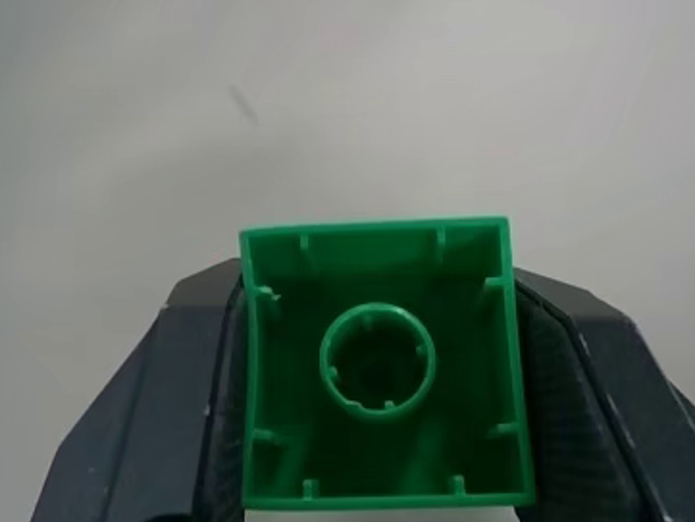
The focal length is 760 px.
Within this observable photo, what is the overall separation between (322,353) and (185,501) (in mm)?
27

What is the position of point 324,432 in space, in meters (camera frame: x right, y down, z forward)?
(-0.003, 0.019, 0.085)

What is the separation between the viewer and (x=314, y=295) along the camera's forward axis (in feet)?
0.293

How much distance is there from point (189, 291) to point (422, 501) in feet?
0.106

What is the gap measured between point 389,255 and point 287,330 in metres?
0.015

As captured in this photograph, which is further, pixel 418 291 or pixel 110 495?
pixel 418 291

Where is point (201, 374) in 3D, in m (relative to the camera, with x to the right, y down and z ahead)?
(-0.013, 0.010, 0.068)

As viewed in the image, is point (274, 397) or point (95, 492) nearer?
point (95, 492)

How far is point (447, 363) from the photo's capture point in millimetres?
87

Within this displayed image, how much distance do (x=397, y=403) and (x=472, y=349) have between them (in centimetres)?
1.1

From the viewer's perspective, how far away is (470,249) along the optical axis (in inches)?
3.33

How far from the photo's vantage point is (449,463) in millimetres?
84

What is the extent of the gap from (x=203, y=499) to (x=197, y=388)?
0.40 inches

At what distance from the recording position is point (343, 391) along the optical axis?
0.292 ft

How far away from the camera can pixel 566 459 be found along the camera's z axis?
70mm

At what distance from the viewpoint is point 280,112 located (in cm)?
13.7

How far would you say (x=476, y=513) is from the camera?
0.298 ft

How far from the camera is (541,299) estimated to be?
8.0 centimetres

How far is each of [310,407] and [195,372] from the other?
0.021 metres

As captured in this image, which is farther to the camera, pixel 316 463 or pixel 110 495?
pixel 316 463

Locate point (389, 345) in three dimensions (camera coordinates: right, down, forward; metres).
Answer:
(0.005, 0.010, 0.090)
